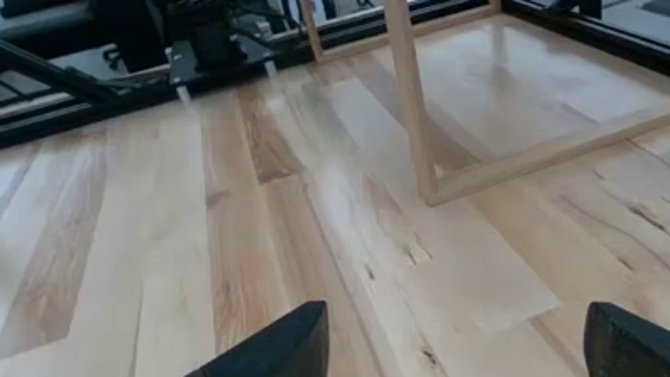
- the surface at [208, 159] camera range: 0.54 m
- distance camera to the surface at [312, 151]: 0.50 m
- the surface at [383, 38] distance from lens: 0.72 m
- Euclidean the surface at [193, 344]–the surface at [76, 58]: 0.95 m
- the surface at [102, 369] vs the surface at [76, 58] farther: The surface at [76, 58]
